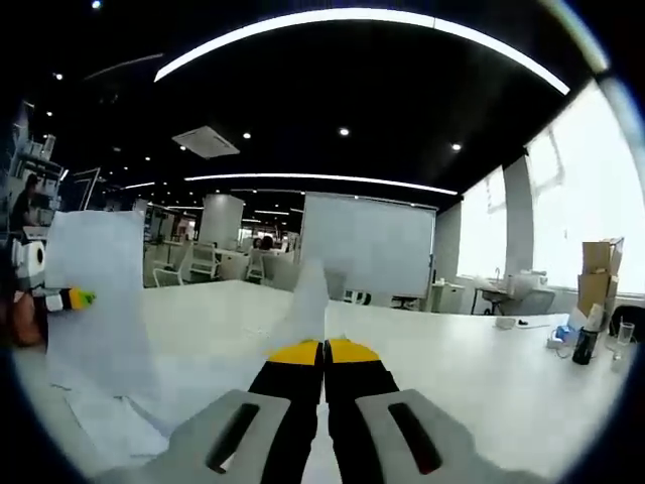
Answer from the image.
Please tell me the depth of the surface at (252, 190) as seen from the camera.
507.4 centimetres or so.
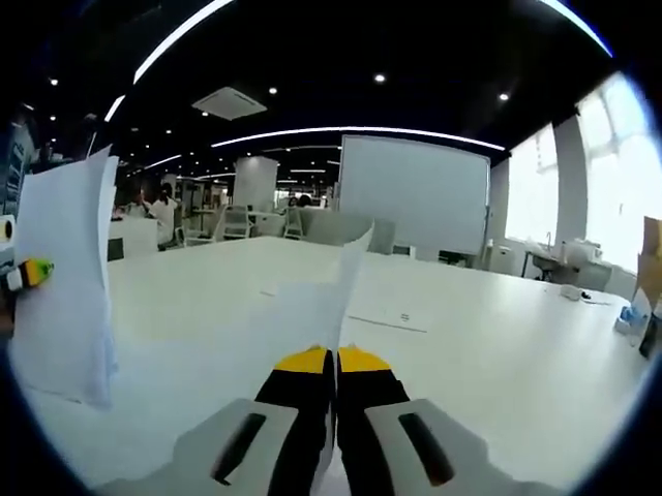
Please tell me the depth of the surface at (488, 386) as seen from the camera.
15.8 centimetres or so.
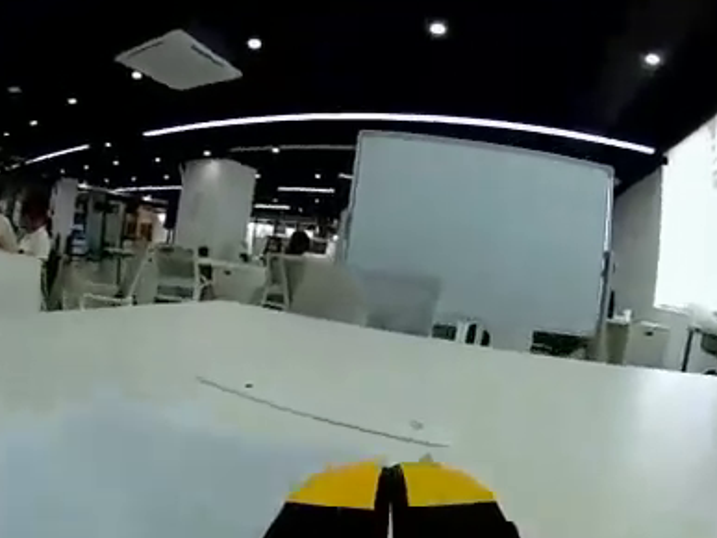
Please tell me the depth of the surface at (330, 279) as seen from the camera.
117.1 centimetres or so.
